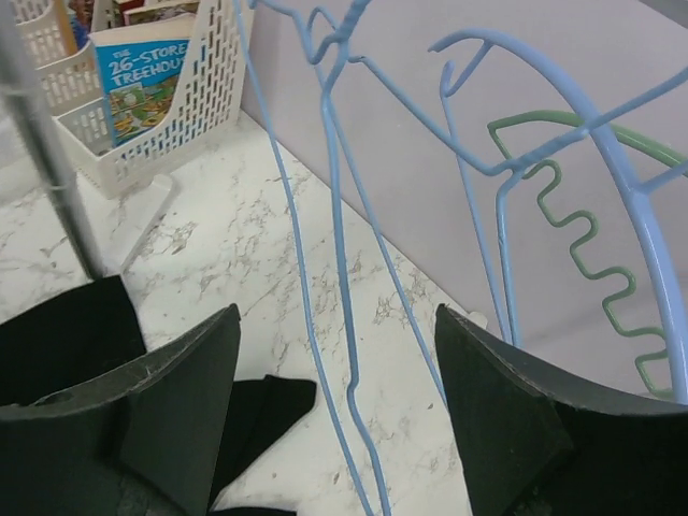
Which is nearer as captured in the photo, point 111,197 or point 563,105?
point 563,105

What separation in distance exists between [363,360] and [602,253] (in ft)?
1.138

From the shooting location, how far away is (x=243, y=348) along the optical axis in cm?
57.7

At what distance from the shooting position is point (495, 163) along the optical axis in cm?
52.3

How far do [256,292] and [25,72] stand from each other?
0.413 meters

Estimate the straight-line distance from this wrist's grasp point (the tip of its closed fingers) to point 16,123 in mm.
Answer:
260

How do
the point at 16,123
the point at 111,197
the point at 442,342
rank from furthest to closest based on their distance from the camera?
the point at 111,197 > the point at 16,123 > the point at 442,342

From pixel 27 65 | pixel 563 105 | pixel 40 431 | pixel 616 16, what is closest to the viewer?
pixel 40 431

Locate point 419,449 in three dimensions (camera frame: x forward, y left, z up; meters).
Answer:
(0.595, -0.111, -0.272)

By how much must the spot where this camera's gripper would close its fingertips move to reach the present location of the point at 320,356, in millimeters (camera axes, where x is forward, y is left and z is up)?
(460, 29, -120)

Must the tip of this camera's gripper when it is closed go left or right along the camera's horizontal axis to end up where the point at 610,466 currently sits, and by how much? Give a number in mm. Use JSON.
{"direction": "right", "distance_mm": 38}

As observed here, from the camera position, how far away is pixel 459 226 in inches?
24.46

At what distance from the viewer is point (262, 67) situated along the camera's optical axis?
2.206 feet

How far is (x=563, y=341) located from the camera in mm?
632

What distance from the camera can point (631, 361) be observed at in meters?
0.575

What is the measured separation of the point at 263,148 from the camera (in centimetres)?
74.0

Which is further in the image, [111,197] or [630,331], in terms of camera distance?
[111,197]

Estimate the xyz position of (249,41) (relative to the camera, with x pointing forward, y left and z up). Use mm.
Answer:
(653, 144, 340)

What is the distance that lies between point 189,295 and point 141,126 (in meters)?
0.254

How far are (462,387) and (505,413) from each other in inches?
1.17

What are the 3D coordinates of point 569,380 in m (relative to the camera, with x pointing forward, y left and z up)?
(0.085, -0.046, -0.025)

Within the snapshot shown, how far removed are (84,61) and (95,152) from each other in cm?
13.0

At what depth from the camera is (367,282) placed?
68.8 centimetres

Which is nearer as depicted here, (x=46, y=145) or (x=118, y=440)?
(x=118, y=440)

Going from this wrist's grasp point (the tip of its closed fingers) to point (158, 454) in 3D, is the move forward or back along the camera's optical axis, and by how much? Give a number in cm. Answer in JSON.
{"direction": "back", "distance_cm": 6.7}

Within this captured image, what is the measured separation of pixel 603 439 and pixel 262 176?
698 mm

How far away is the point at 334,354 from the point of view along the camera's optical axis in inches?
24.28
